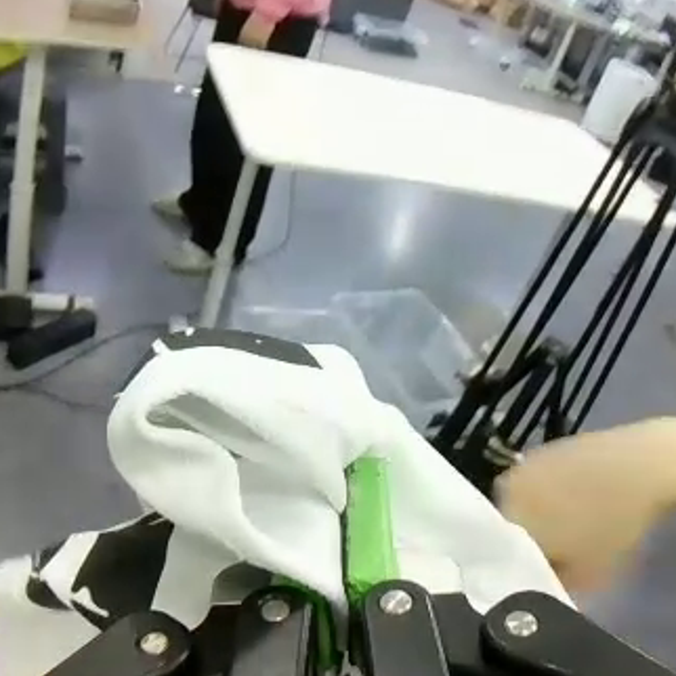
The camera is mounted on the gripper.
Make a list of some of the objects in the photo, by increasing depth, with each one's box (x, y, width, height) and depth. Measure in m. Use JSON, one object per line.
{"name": "white table", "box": [199, 44, 458, 284], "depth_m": 1.566}
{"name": "clear plastic bin", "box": [231, 307, 174, 102], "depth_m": 2.261}
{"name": "clear plastic bin", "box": [332, 288, 140, 138], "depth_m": 2.495}
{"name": "clear plastic bin", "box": [353, 13, 73, 44], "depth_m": 5.135}

